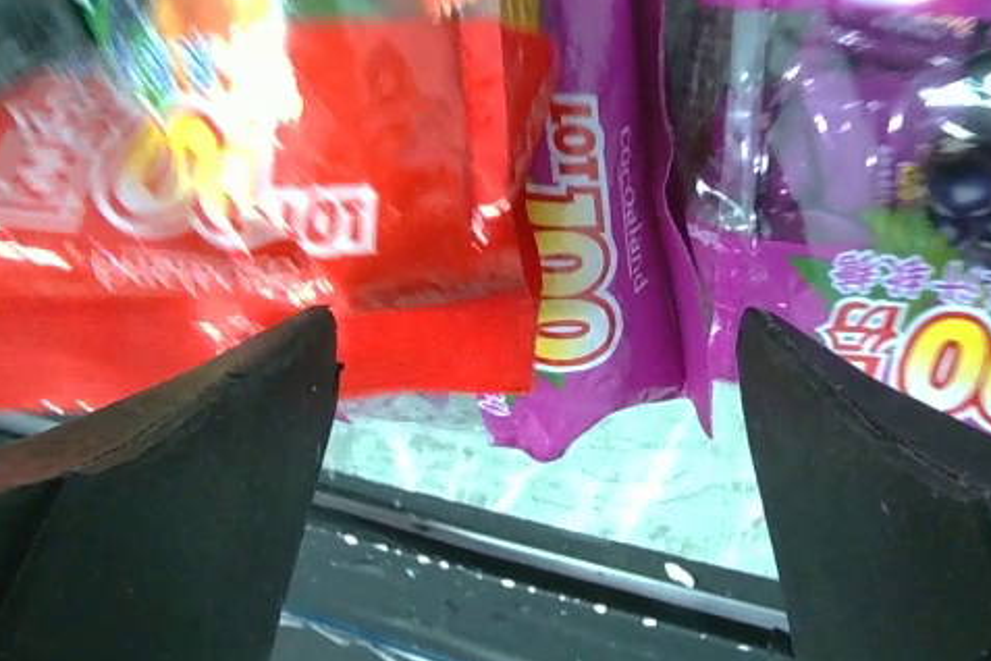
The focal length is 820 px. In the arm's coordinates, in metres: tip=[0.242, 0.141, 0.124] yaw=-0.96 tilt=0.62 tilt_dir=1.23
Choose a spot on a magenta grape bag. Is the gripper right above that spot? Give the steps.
Magenta grape bag: pixel (620, 341)
Where the gripper would land: (632, 225)
Gap right in the image ≈ -0.002 m
Gap up in the image ≈ -0.031 m
Image right, in the arm's axes = (cos(yaw), sin(yaw)) = (cos(-0.96), sin(-0.96)) = (0.574, -0.819)
Image up, in the arm's axes = (-sin(yaw), cos(yaw)) = (0.819, 0.574)
Move = gap right * image right + gap up * image up = -0.002 * (0.574, -0.819) + (-0.031) * (0.819, 0.574) = (-0.027, -0.016) m
Goal = tip + move = (0.242, 0.141) + (-0.027, -0.016) = (0.215, 0.125) m
Distance to move = sqrt((-0.027)^2 + (-0.016)^2) = 0.031 m
Lined up (within 0.02 m)? 0.031 >= 0.02, so no
